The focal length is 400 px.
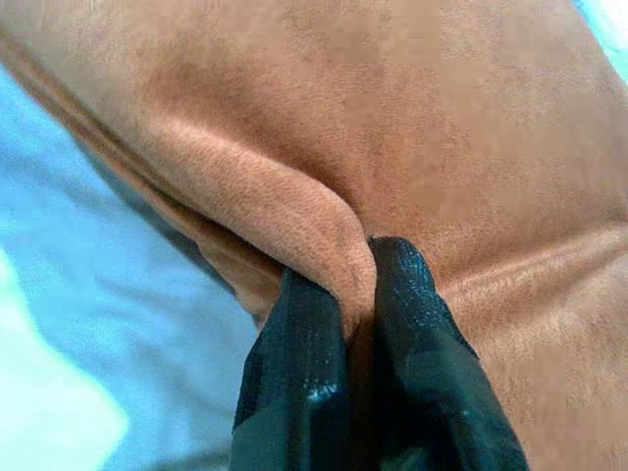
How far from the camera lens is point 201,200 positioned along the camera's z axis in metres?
0.08

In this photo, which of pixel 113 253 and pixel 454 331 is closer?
pixel 454 331

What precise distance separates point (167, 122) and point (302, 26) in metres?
0.04

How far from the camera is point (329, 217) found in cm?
7.3

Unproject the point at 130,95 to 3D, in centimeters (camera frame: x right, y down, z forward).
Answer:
(-3.6, -2.7, 7.7)

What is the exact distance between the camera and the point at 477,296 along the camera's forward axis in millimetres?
104

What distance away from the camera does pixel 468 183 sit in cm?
10.7

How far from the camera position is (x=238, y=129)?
0.08 meters

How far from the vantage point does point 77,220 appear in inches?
4.64

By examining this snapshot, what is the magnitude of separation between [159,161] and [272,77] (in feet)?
0.09

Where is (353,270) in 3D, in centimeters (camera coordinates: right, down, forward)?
(0.7, 0.6, 7.1)

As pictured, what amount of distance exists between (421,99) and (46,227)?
0.368 ft

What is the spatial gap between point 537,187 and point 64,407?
0.15 m

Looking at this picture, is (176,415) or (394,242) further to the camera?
(176,415)

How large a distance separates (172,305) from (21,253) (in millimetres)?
45

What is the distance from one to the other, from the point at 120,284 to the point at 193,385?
0.04 meters

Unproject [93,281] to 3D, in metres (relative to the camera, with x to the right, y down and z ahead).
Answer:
(-0.066, 0.014, 0.118)

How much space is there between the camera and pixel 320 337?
0.199 ft

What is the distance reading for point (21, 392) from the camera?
0.345 feet

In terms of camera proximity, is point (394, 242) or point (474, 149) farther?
point (474, 149)

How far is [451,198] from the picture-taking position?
105 mm
